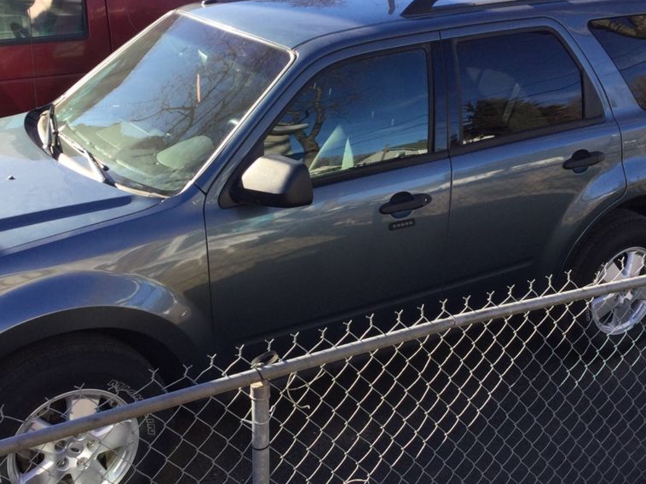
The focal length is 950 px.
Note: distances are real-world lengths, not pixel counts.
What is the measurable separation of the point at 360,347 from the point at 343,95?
1.61 meters

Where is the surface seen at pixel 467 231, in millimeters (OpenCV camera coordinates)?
(657, -49, 4305)

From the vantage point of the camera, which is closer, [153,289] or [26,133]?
[153,289]

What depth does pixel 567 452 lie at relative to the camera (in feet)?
14.0

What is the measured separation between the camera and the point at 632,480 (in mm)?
4111

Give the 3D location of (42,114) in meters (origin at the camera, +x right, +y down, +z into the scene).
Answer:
(-1.39, -0.63, 4.70)

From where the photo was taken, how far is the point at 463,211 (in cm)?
425

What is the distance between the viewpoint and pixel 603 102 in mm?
4698

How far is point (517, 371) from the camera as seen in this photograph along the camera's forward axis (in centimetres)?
491

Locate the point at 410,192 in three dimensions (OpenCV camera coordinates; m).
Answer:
(0.38, -0.22, 4.08)

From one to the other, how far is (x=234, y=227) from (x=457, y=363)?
1.73 metres

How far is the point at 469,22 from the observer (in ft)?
14.3

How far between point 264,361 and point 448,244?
997 mm

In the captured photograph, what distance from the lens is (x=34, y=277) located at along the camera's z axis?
332 cm

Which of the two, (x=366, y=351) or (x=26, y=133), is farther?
(x=26, y=133)

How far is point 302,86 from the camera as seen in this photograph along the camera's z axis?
391 centimetres

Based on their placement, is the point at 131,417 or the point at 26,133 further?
the point at 26,133

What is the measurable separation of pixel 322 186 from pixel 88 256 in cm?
100

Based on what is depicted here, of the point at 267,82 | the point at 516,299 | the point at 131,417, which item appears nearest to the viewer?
the point at 131,417

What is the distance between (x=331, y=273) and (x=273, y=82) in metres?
0.83

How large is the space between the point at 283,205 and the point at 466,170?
1068mm

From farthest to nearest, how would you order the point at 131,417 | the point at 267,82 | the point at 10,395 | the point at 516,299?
the point at 516,299 → the point at 267,82 → the point at 10,395 → the point at 131,417

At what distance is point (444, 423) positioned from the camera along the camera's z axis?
450 cm
